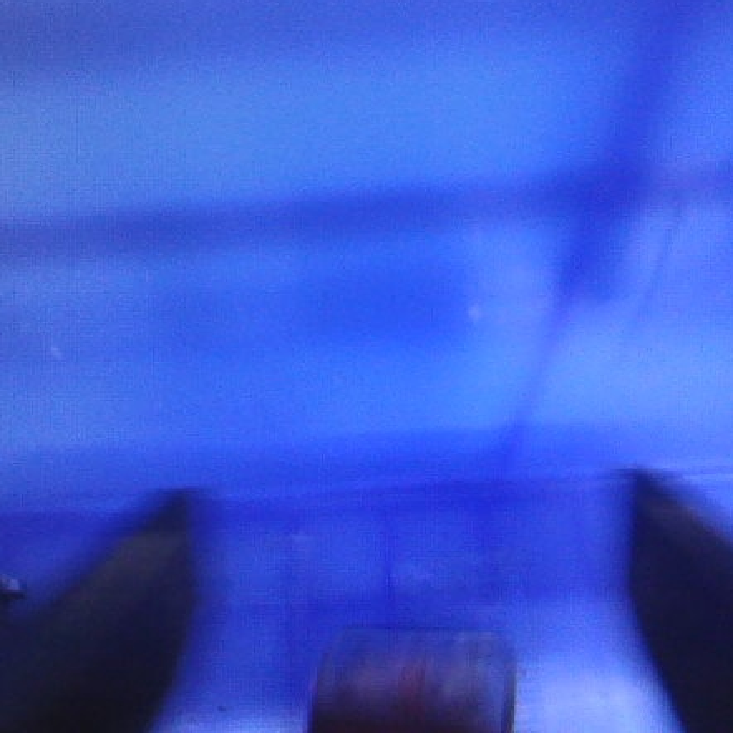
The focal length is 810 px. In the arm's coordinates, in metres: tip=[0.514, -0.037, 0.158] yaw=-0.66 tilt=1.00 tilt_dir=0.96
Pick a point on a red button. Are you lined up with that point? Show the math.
Red button: pixel (415, 680)
Where the gripper would land, going straight down: (409, 538)
Gap right in the picture ≈ -0.003 m
Gap up in the picture ≈ -0.006 m
Picture right, in the arm's axes = (cos(yaw), sin(yaw)) = (cos(-0.66), sin(-0.66)) = (0.790, -0.613)
Picture up, in the arm's axes = (-sin(yaw), cos(yaw)) = (0.613, 0.790)
Move = gap right × picture right + gap up × picture up = -0.003 × (0.790, -0.613) + (-0.006) × (0.613, 0.790) = (-0.006, -0.003) m
Target = tip + move = (0.514, -0.037) + (-0.006, -0.003) = (0.508, -0.040) m
Distance to move = √((-0.006)² + (-0.003)²) = 0.007 m
Lined up (within 0.02 m)? 0.007 < 0.02, so yes
